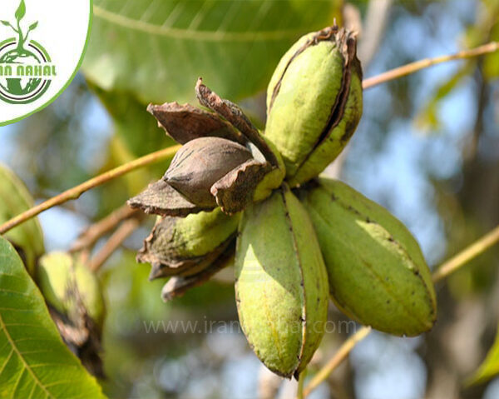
Prompt: Relative to the camera, is the surface at 205,7 nearer than the green pecan husk @ 281,283?
Response: no

Prompt: As seen in the photo, which lies farther from the camera: the surface at 189,72 or the surface at 221,150?
Response: That would be the surface at 189,72.

Prompt: Find the real distance, not the image one, between the green pecan husk @ 281,283 and the surface at 221,150.
Response: Roughly 4.0 centimetres.

Prompt: What's the z-distance of the surface at 71,325 from the camera?
Response: 28.5 centimetres from the camera.

